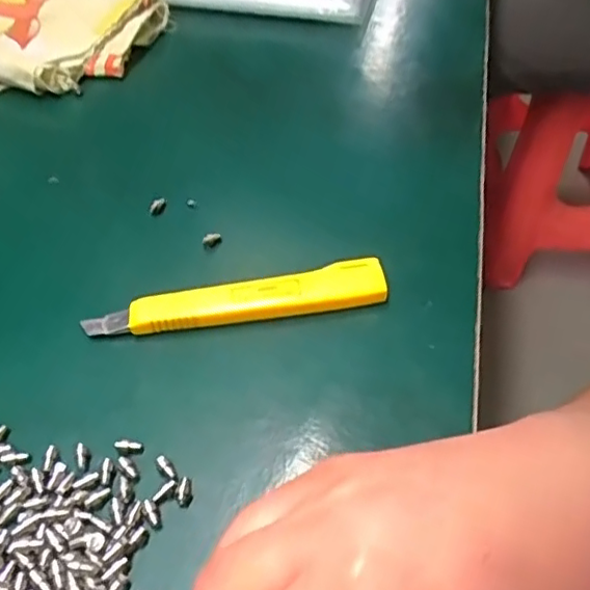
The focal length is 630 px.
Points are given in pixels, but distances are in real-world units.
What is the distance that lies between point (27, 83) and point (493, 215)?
3.077 ft

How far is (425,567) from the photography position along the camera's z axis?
151mm

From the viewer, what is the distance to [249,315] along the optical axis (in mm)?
276

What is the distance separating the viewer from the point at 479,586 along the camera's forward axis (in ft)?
0.50

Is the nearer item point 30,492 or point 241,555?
point 241,555

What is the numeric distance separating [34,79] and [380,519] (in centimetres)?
35.6

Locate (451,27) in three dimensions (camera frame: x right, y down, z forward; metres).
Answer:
(0.131, -0.223, 0.524)

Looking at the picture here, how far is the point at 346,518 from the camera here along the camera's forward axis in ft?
0.53

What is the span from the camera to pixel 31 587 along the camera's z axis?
21.1 centimetres

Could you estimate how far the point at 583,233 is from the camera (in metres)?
1.12

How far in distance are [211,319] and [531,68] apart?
735 millimetres

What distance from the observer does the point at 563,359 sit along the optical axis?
1384 mm

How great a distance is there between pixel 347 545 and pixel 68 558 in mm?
114

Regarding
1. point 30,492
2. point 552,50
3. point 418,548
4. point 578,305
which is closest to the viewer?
point 418,548

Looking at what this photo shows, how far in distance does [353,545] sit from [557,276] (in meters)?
1.18

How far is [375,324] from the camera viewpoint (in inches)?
10.81

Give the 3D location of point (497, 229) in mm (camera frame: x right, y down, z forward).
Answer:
(377, -123, 1173)

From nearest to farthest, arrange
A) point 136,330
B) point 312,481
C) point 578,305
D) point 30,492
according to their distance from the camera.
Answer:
1. point 312,481
2. point 30,492
3. point 136,330
4. point 578,305

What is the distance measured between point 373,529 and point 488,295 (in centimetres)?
119.6

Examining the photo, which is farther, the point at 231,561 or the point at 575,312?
the point at 575,312

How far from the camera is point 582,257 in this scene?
1.16m

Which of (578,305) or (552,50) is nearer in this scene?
(552,50)

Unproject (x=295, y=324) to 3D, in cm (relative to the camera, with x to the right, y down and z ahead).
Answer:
(0.0, 1.3, 27.8)
